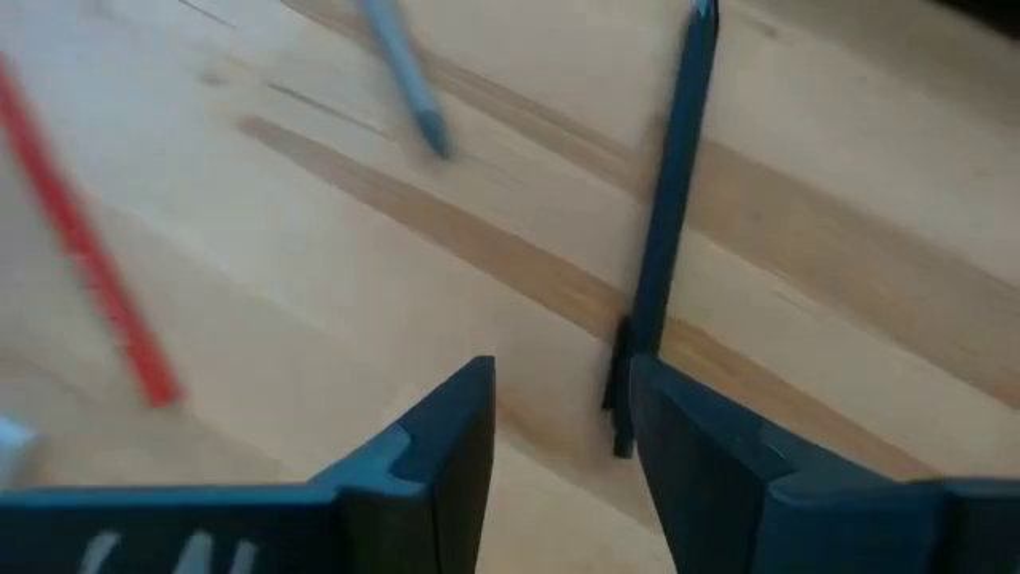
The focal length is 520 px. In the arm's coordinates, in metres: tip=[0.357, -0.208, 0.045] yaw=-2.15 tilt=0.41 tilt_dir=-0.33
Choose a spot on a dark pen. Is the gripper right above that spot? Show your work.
Dark pen: at (662, 239)
Where the gripper would land: (571, 352)
Offset right in the picture: about 0.029 m
Offset up in the picture: about 0.037 m
Picture right, in the arm's axes = (cos(yaw), sin(yaw)) = (cos(-2.15), sin(-2.15)) = (-0.547, -0.837)
Picture up, in the arm's axes = (-sin(yaw), cos(yaw)) = (0.837, -0.547)
Move = offset right * picture right + offset up * picture up = 0.029 * (-0.547, -0.837) + 0.037 * (0.837, -0.547) = (0.015, -0.045) m
Goal = tip + move = (0.357, -0.208) + (0.015, -0.045) = (0.372, -0.253) m
Length of the move = sqrt(0.015^2 + (-0.045)^2) = 0.047 m
Lined up (within 0.02 m)? 0.047 >= 0.02, so no
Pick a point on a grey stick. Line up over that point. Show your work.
Grey stick: at (399, 72)
Where the gripper would land: (571, 352)
Offset right in the picture: about -0.056 m
Offset up in the picture: about 0.091 m
Picture right, in the arm's axes = (cos(yaw), sin(yaw)) = (cos(-2.15), sin(-2.15)) = (-0.547, -0.837)
Picture up, in the arm's axes = (-sin(yaw), cos(yaw)) = (0.837, -0.547)
Move = offset right * picture right + offset up * picture up = -0.056 * (-0.547, -0.837) + 0.091 * (0.837, -0.547) = (0.107, -0.003) m
Goal = tip + move = (0.357, -0.208) + (0.107, -0.003) = (0.464, -0.211) m
Length of the move = sqrt(0.107^2 + (-0.003)^2) = 0.107 m
Lined up before moving (within 0.02 m)? 0.107 >= 0.02, so no
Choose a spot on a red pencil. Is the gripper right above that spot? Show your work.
Red pencil: at (88, 262)
Where the gripper would land: (571, 352)
Offset right in the picture: about -0.163 m
Offset up in the picture: about 0.030 m
Picture right, in the arm's axes = (cos(yaw), sin(yaw)) = (cos(-2.15), sin(-2.15)) = (-0.547, -0.837)
Picture up, in the arm's axes = (-sin(yaw), cos(yaw)) = (0.837, -0.547)
Move = offset right * picture right + offset up * picture up = -0.163 * (-0.547, -0.837) + 0.030 * (0.837, -0.547) = (0.114, 0.120) m
Goal = tip + move = (0.357, -0.208) + (0.114, 0.120) = (0.471, -0.088) m
Length of the move = sqrt(0.114^2 + 0.120^2) = 0.166 m
Lined up (within 0.02 m)? 0.166 >= 0.02, so no
